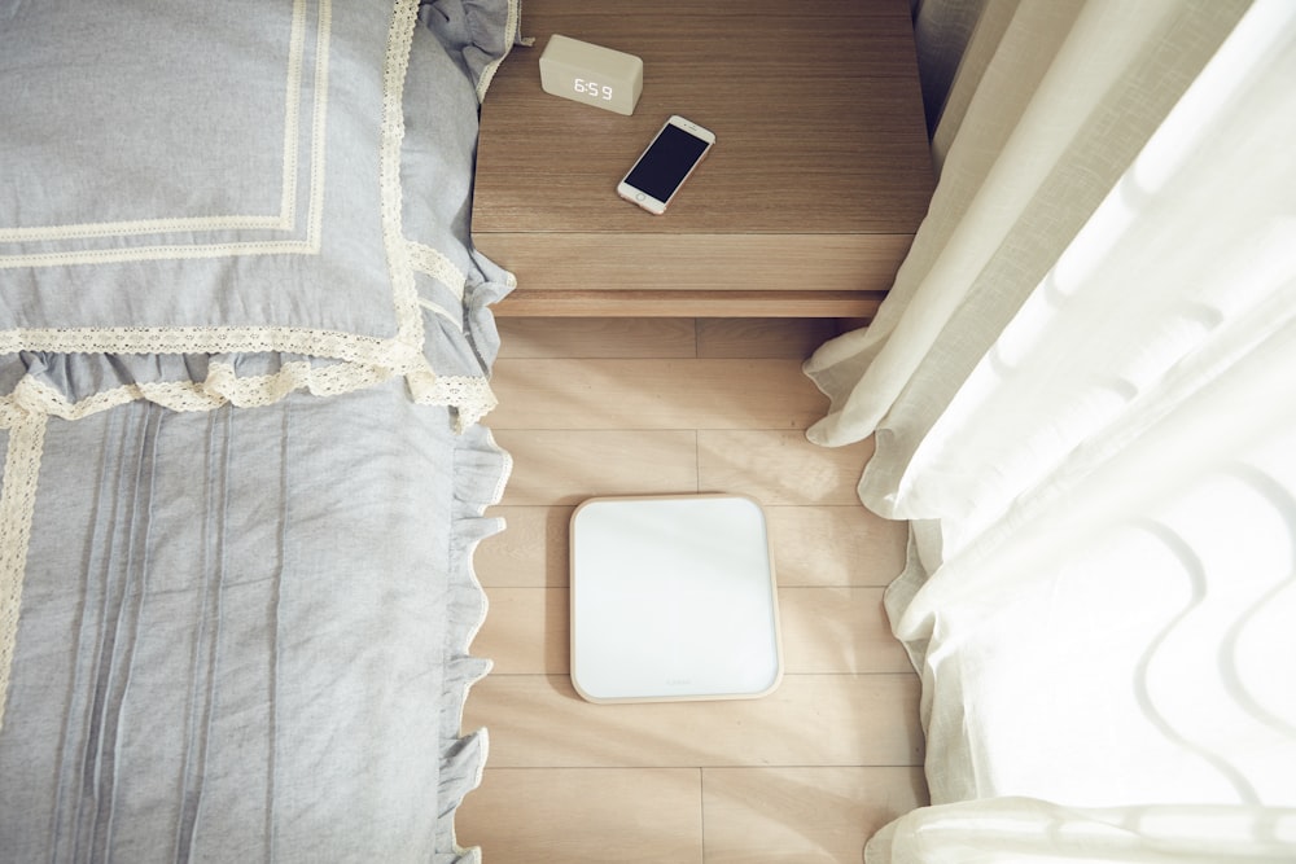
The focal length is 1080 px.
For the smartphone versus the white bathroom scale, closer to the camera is the smartphone.
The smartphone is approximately 0.06 m in width.
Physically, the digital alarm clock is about 0.14 m in length.
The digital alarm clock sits 1.38 m from the camera.
